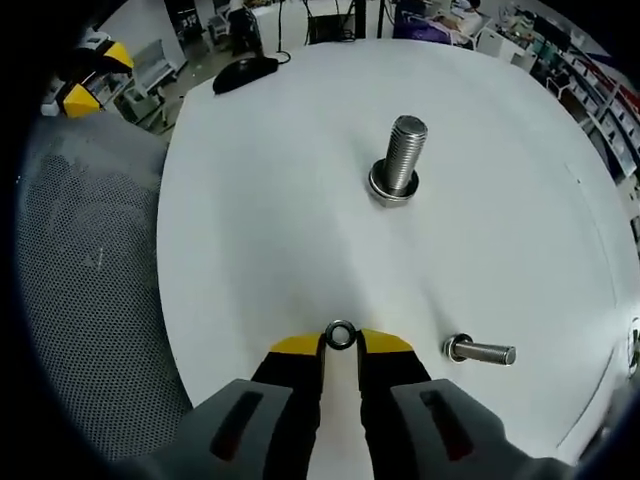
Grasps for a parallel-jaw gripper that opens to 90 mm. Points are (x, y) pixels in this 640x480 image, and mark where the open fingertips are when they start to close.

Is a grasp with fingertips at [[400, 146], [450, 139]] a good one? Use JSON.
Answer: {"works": false, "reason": "finger_hits_object"}

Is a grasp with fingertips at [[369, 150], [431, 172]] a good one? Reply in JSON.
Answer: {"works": true}

